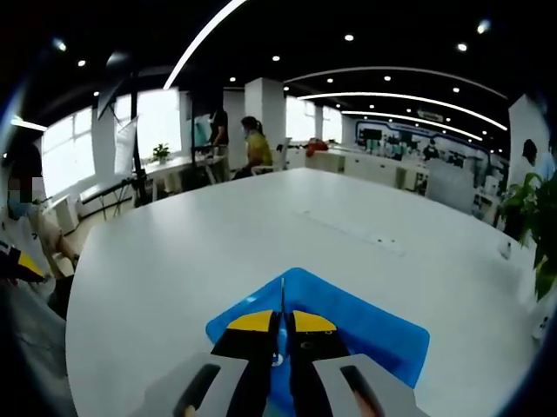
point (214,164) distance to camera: 2131 millimeters
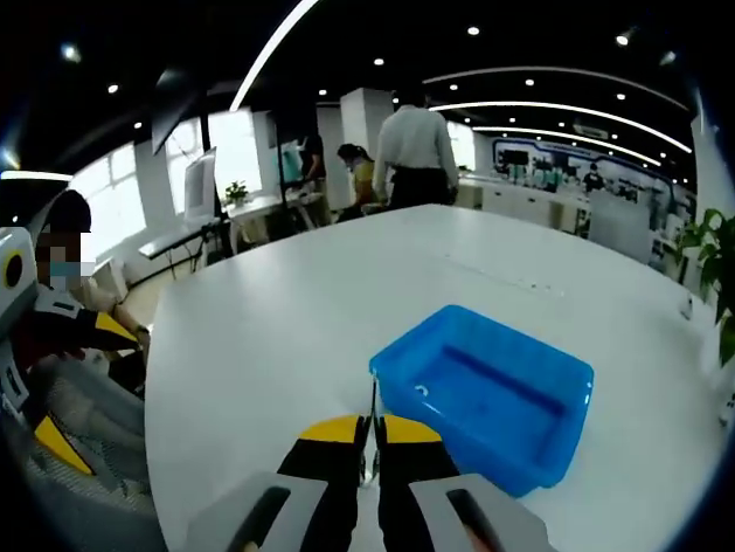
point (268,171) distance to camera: 4005 millimeters
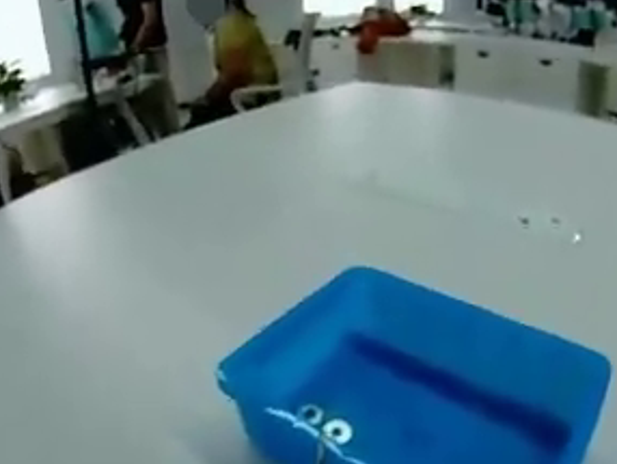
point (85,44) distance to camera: 1506 millimeters
